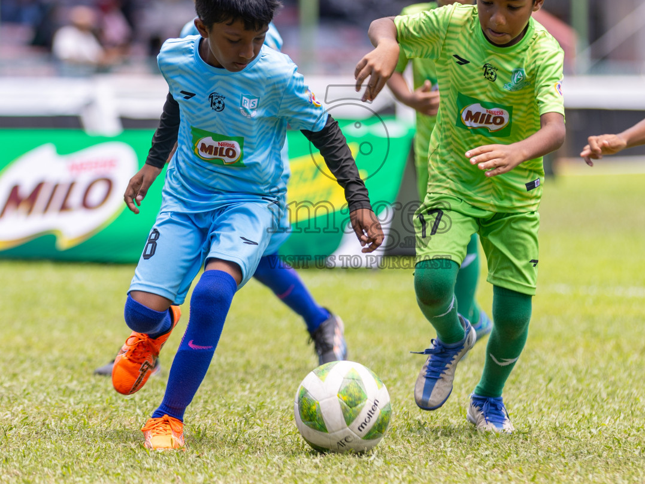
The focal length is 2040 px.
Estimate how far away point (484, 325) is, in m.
11.109
